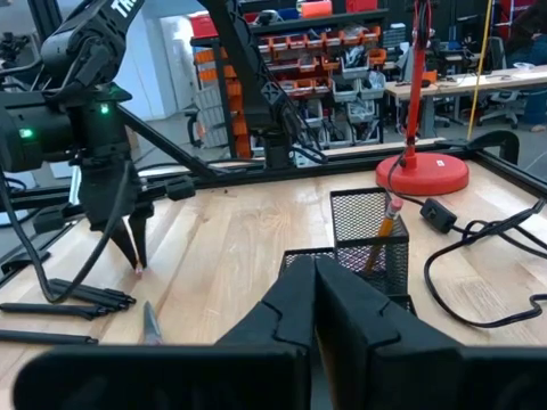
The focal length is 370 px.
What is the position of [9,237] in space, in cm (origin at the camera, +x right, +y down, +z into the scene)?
(-184.4, 22.7, 257.0)

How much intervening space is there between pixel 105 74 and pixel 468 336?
0.427 meters

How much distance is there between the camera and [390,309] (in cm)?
7.0

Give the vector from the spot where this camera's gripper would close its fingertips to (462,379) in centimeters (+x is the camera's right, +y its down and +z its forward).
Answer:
(0.7, -0.2, -7.5)

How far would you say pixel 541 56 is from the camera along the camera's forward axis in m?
2.612

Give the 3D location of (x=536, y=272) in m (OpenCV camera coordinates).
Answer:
(0.261, 0.067, 0.362)

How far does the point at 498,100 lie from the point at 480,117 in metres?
0.210

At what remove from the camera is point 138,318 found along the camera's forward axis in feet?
1.235

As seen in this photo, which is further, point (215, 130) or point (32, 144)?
point (215, 130)

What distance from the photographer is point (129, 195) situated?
15.77 inches

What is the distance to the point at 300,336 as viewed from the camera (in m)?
0.061

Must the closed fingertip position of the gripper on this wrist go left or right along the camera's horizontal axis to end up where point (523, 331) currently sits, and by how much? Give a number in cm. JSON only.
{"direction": "right", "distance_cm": 19.3}

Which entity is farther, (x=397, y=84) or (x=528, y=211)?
(x=397, y=84)

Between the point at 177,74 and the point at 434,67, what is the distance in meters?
3.241

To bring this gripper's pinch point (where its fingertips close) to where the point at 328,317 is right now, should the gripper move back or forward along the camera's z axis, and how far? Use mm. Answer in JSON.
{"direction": "back", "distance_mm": 27}

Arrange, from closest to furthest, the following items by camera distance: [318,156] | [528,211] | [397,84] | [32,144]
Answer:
[32,144]
[528,211]
[318,156]
[397,84]

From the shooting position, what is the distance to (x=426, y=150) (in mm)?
728

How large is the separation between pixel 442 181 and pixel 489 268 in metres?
0.208

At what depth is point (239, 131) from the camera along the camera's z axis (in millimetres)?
2435

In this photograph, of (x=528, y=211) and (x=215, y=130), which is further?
(x=215, y=130)

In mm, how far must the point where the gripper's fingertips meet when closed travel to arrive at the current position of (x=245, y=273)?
328

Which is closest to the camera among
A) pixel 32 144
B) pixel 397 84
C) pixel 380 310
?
pixel 380 310

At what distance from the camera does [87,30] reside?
1.258 ft

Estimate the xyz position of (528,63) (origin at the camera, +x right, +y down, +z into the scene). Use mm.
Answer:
(1841, -1026, 2643)

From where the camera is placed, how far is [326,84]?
2074 millimetres

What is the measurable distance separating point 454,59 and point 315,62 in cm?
115.0

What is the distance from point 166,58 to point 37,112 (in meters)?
4.659
